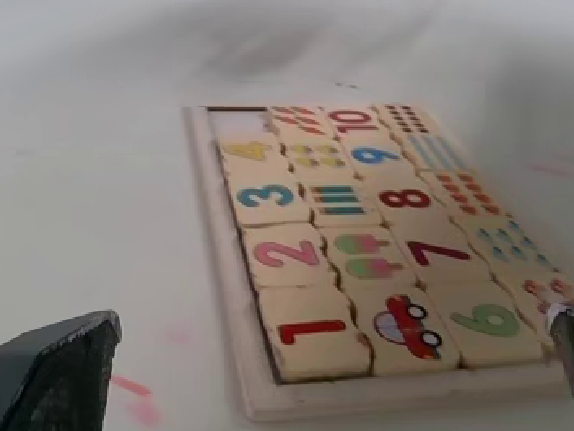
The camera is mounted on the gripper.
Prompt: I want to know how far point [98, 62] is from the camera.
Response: 35.7cm

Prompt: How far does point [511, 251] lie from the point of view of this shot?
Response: 23.7cm

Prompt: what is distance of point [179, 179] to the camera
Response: 26.4cm

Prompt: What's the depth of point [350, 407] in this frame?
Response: 17.0cm

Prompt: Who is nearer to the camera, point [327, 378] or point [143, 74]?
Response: Point [327, 378]

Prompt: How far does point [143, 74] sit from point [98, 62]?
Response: 2.8cm

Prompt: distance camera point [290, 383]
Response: 17.4cm

